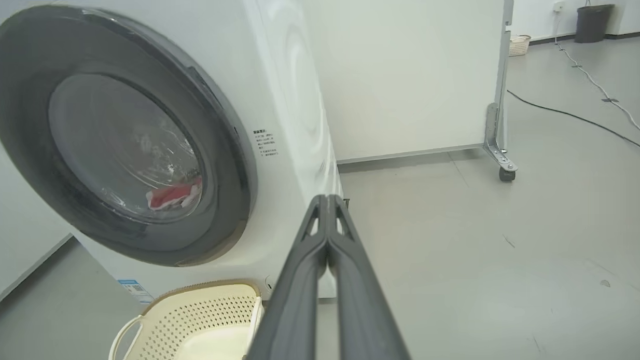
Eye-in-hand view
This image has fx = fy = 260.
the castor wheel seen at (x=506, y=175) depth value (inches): 35.7
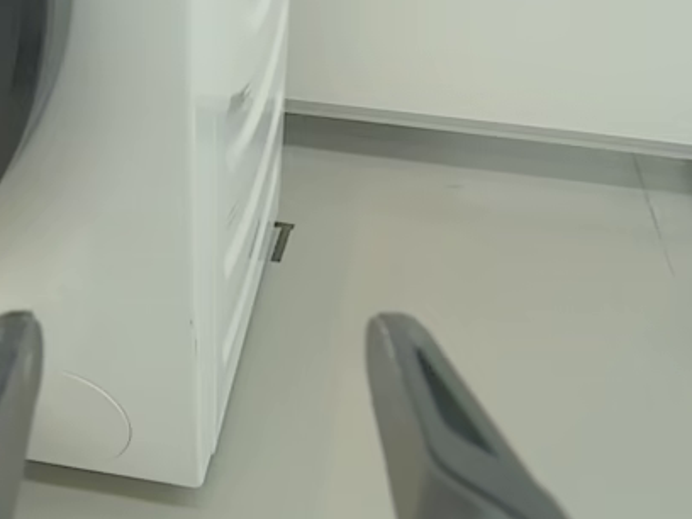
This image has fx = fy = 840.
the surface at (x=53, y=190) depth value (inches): 20.1
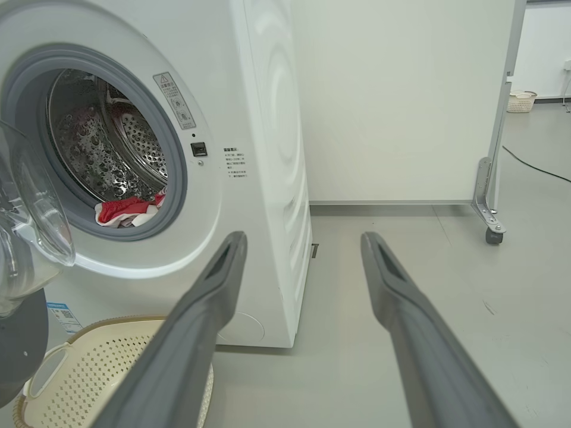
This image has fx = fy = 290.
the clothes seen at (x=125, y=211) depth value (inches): 23.5
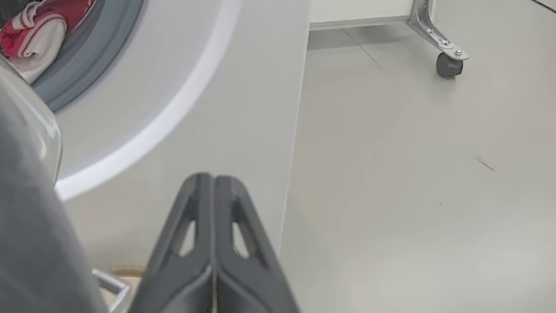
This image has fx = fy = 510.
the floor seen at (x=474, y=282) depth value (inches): 29.4
